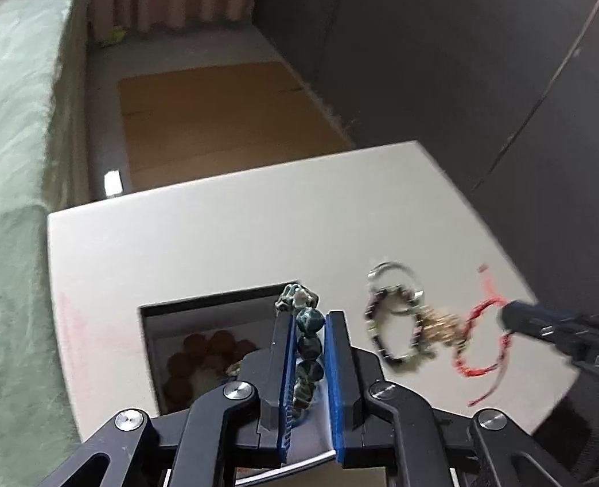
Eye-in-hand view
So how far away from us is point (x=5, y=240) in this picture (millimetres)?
243 mm from the camera.
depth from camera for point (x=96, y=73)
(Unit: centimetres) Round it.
Its depth is about 109 cm.
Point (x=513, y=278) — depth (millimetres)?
It's 341 mm away.
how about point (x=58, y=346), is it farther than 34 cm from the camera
no
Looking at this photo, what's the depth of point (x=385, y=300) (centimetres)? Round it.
The depth is 30 cm.
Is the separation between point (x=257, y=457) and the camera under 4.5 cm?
no
